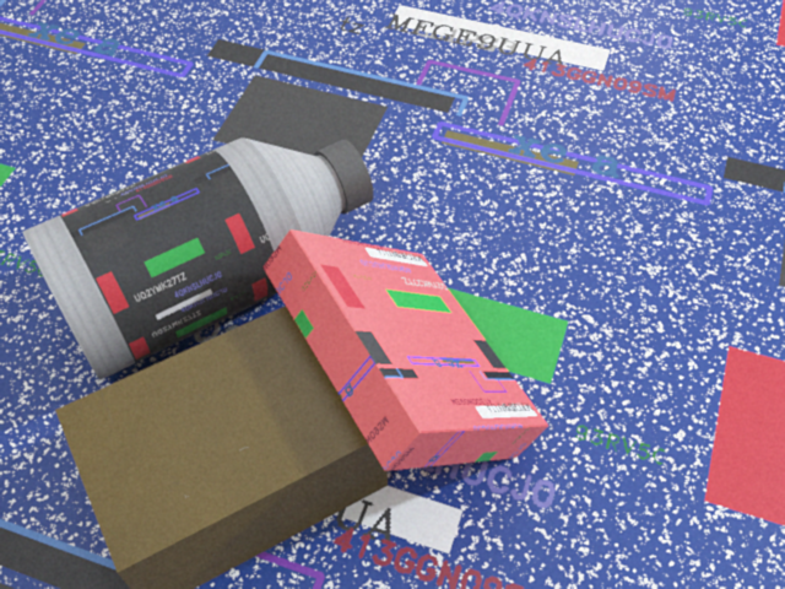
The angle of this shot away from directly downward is 35°.
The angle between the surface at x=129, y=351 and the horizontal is 85°.
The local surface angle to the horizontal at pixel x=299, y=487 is 90°.
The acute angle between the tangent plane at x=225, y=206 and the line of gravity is 66°.
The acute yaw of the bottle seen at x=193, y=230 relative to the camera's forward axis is 59°.
